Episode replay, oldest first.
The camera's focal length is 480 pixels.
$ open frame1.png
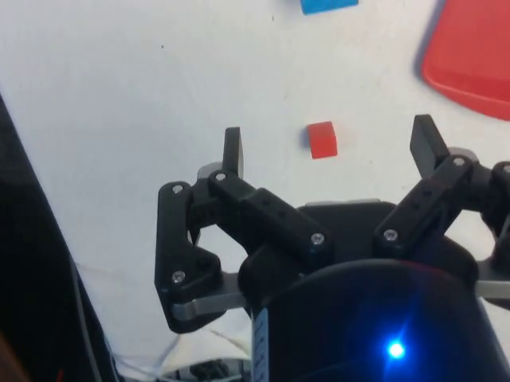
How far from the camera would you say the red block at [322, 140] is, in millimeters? 547
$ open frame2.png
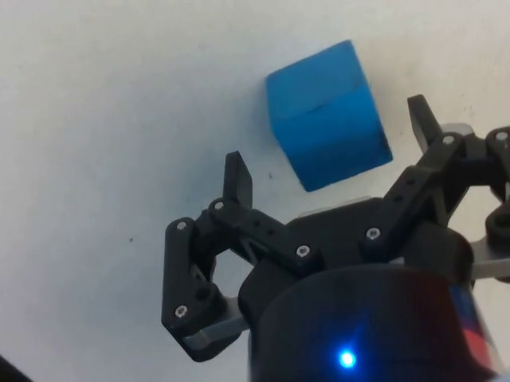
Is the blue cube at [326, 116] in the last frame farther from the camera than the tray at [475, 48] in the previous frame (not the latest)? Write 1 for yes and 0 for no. 0
